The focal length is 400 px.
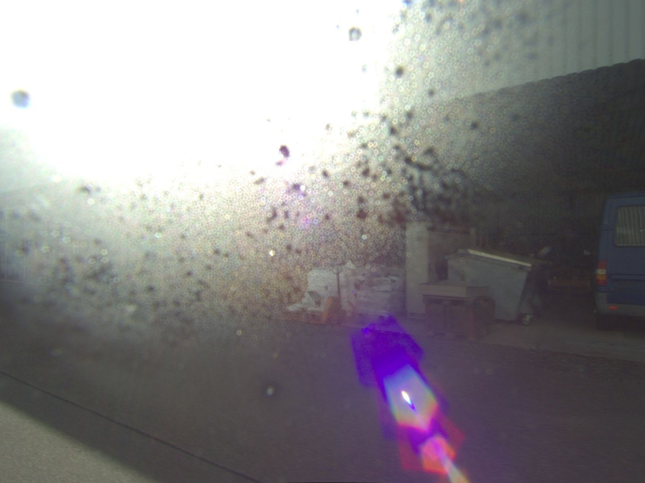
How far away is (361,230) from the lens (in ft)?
37.2

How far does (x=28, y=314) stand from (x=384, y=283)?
7987mm

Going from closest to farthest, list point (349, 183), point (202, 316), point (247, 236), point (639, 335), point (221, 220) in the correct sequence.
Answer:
1. point (639, 335)
2. point (202, 316)
3. point (247, 236)
4. point (349, 183)
5. point (221, 220)

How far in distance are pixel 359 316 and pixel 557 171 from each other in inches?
466

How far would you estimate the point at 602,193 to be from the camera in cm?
1714

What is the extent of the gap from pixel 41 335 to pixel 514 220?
1892 cm

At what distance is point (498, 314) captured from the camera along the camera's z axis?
7409 millimetres

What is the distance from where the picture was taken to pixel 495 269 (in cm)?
756

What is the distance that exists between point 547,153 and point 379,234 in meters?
6.56

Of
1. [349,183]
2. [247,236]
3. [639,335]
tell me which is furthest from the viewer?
[349,183]

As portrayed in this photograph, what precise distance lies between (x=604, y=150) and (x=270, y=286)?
11.8 m

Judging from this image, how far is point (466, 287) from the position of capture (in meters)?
7.23

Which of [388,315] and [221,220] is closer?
[388,315]

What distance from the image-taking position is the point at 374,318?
803 cm

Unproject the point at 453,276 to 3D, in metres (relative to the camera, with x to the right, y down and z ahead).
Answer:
(2.69, 0.68, 8.05)

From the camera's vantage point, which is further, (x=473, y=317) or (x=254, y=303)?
(x=254, y=303)

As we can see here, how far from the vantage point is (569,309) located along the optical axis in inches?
379

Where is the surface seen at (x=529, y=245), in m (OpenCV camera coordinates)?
(8.83, 0.15, 16.73)

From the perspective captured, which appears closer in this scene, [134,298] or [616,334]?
[616,334]

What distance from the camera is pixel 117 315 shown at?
8889 mm

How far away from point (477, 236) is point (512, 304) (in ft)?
13.1

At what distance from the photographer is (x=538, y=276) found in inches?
312

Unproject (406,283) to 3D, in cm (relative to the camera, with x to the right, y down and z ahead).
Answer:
(180, 85, 836)
